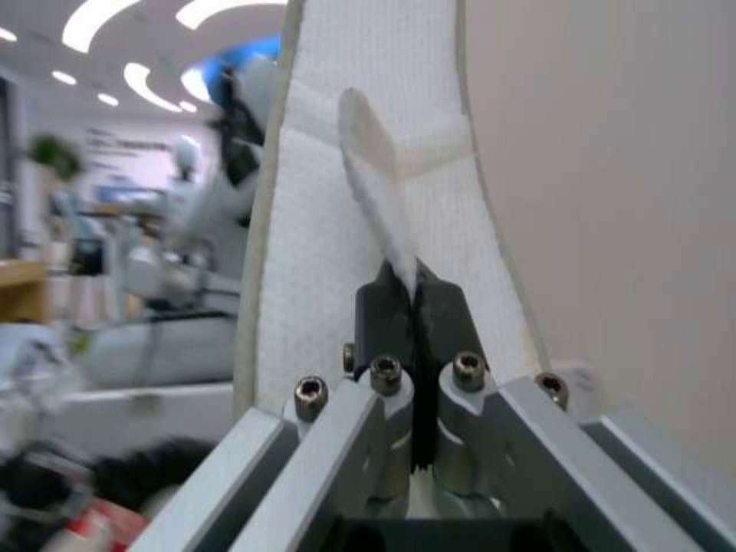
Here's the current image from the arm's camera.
closest between the spot at pixel column 556, row 269 and the spot at pixel column 511, row 123 = The spot at pixel column 556, row 269
closest between the spot at pixel column 336, row 41 and the spot at pixel column 94, row 419 = The spot at pixel column 336, row 41
closest between the spot at pixel column 619, row 44 and the spot at pixel column 318, row 88 = The spot at pixel column 318, row 88
